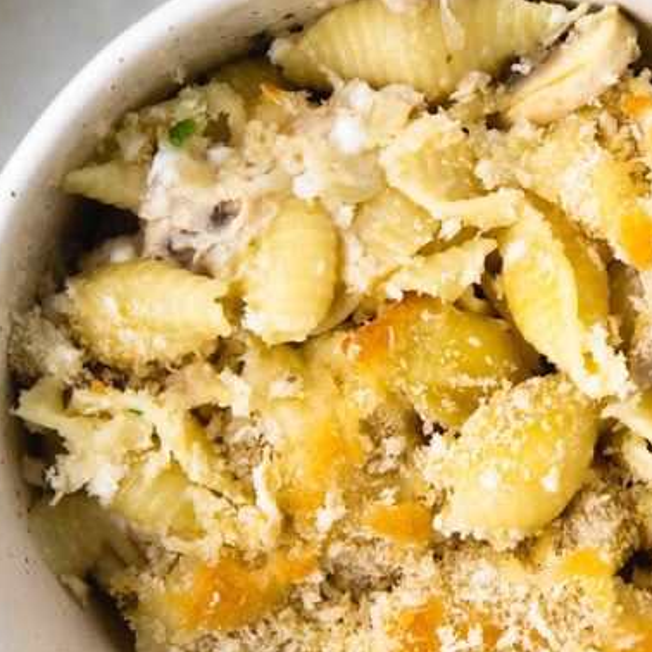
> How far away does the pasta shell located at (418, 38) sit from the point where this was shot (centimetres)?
Roughly 32.4 cm from the viewpoint.
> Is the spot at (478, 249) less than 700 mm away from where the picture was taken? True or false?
True.
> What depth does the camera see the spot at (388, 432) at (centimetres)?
32.5 cm or so.
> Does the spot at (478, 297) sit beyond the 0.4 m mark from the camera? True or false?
False.
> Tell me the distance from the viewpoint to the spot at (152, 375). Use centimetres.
Looks like 32.7 cm.
